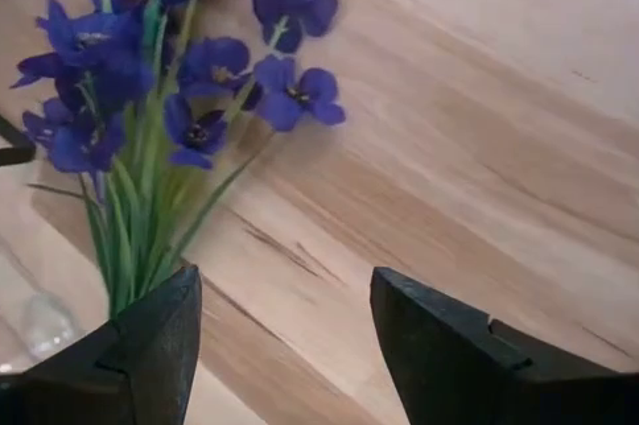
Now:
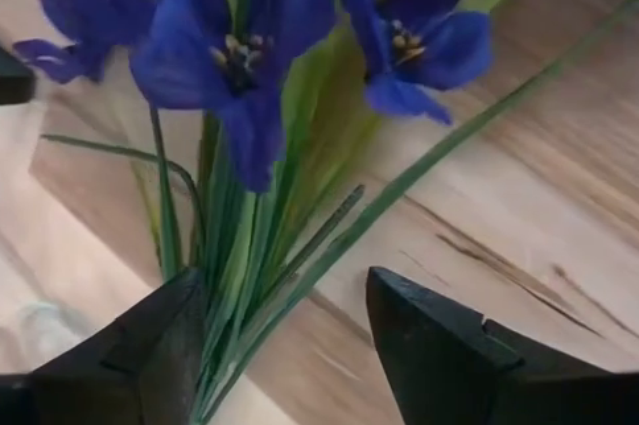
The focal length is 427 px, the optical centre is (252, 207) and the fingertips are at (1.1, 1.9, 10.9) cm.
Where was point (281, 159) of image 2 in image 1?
[147, 193]
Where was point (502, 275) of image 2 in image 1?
[276, 249]
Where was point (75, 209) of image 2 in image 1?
[59, 228]
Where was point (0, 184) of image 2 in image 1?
[10, 213]
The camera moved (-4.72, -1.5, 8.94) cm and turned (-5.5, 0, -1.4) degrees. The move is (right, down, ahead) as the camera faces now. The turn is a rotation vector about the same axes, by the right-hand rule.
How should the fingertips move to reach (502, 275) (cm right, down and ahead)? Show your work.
Match in image 1: (276, 249)
Lens distortion: small
Without the rotation = (276, 249) rotated by (5.5, 0, 1.4) degrees = (275, 208)
Parallax in x = 275 − 502 = -227 px
Pixels from centre = 275 − 252 = 23 px
Depth = (focal length × move right − pixels from centre × move ahead) ÷ parallax = (427 × (-4.72) − 23 × 8.94) ÷ (-227) = (-2015.44 − 205.62) ÷ (-227) = -2221.06 ÷ (-227) = 9.8 cm
Right of the camera = (x − centre x) × depth ÷ focal length = (502 − 252) × 9.8 ÷ 427 = 5.7 cm
Down from the camera = (y − centre y) × depth ÷ focal length = (275 − 207) × 9.8 ÷ 427 = 1.6 cm
Offset = (right, down, depth) − fingertips = (5.7, 1.6, 9.8) − (1.1, 1.9, 10.9) = (4.6, -0.3, -1.1) cm
Between the fingers? maybe
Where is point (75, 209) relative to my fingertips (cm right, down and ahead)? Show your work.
Match in image 1: (59, 228)
Lens distortion: small
Without the rotation = (59, 228) rotated by (5.5, 0, 1.4) degrees = (59, 182)
Parallax in y = 182 − 209 = -27 px
Pixels from centre = 182 − 207 = -25 px
Depth = (focal length × move down − pixels from centre × move ahead) ÷ parallax = (427 × (-1.5) − (-25) × 8.94) ÷ (-27) = (-640.5 − (-223.5)) ÷ (-27) = -417 ÷ (-27) = 15.4 cm
Right of the camera = (x − centre x) × depth ÷ focal length = (75 − 252) × 15.4 ÷ 427 = -6.4 cm
Down from the camera = (y − centre y) × depth ÷ focal length = (209 − 207) × 15.4 ÷ 427 = 0.1 cm
Offset = (right, down, depth) − fingertips = (-6.4, 0.1, 15.4) − (1.1, 1.9, 10.9) = (-7.5, -1.8, 4.5) cm
Between the fingers? no
